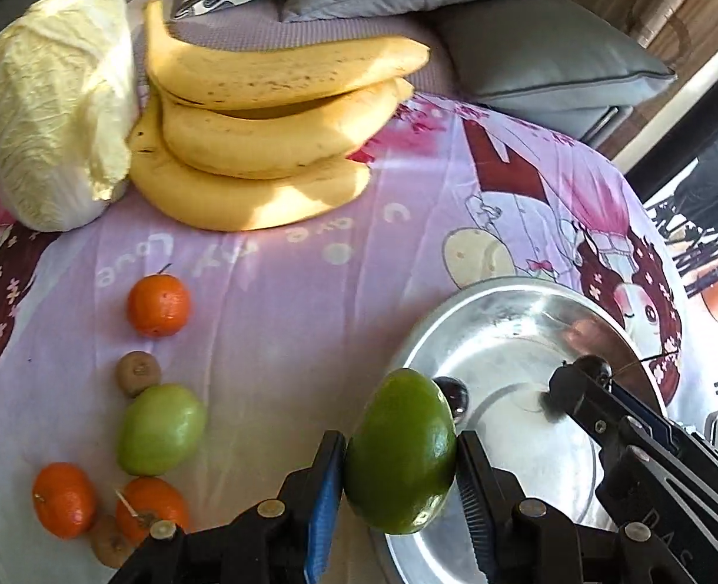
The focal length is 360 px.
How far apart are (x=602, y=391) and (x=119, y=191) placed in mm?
305

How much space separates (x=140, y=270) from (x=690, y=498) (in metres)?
0.272

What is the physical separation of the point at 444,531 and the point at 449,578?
2.9 centimetres

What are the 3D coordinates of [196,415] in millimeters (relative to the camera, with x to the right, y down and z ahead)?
(-78, 55, 151)

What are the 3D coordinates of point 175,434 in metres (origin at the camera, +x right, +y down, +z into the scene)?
(-0.085, 0.060, 0.140)

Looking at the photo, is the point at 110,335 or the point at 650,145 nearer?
the point at 110,335

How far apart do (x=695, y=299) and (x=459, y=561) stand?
1.635m

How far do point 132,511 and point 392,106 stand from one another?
0.282 meters

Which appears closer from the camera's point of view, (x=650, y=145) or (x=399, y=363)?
(x=399, y=363)

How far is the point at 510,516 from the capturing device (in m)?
0.066

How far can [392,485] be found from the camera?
94 mm

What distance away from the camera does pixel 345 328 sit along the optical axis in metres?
0.205

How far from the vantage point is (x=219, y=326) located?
0.193 metres

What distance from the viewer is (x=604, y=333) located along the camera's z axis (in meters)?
0.217

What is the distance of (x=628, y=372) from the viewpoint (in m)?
0.210

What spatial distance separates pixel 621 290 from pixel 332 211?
0.868 ft

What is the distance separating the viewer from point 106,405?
15.7 centimetres

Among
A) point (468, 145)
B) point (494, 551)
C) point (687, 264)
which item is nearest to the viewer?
point (494, 551)

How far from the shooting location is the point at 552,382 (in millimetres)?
139

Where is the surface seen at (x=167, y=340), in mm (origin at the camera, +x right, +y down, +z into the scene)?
(-109, 23, 184)

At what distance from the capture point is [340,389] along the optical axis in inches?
7.43

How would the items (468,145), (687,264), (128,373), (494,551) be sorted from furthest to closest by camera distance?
(687,264) → (468,145) → (128,373) → (494,551)

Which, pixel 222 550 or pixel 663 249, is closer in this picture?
pixel 222 550
